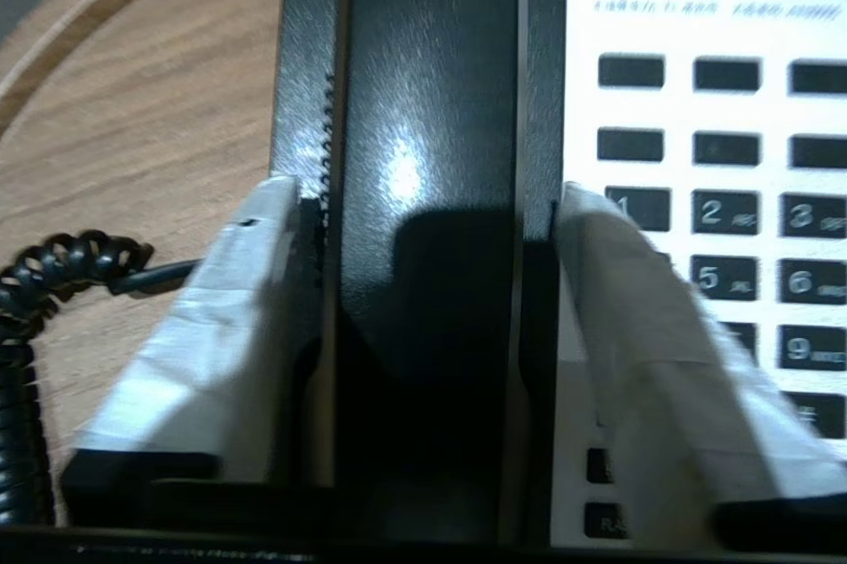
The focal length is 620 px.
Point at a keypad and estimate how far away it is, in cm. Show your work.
Location: (725, 208)
Endpoints: (692, 211), (757, 214)
Size in the image = √((757 − 692)² + (214 − 211)²) = 65 px
True size ≈ 1.4 cm
Distance from the camera = focal length × true size ÷ size in the image = 620 × 1.4 ÷ 65 = 13.4 cm
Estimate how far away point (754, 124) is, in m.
0.137
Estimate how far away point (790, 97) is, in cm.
13.7
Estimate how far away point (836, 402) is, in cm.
13.5
